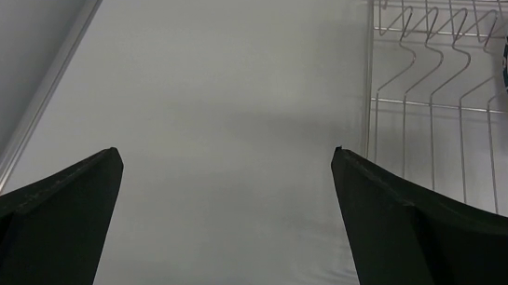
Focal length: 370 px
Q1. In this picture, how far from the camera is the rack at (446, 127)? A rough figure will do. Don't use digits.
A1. four hundred twenty-five millimetres

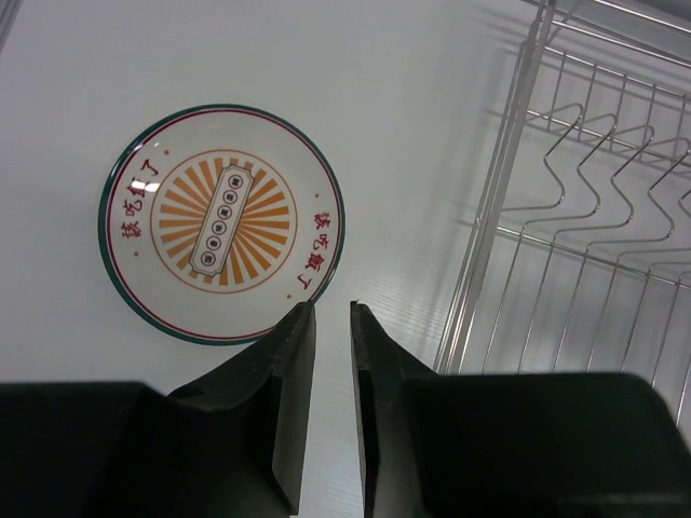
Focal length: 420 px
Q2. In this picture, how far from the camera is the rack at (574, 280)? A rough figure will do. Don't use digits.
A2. three hundred seventy-nine millimetres

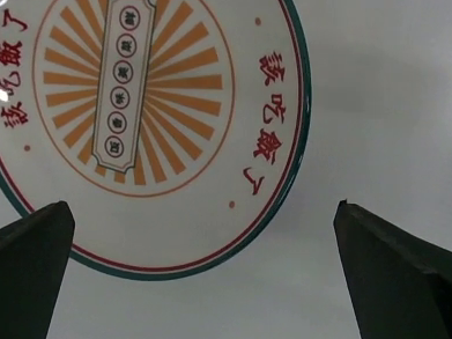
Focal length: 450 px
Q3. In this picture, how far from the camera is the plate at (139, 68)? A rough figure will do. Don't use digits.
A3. two hundred thirty-eight millimetres

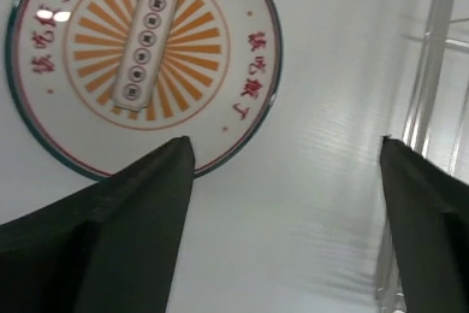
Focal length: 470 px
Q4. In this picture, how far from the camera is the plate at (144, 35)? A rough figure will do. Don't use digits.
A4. three hundred fifty-six millimetres

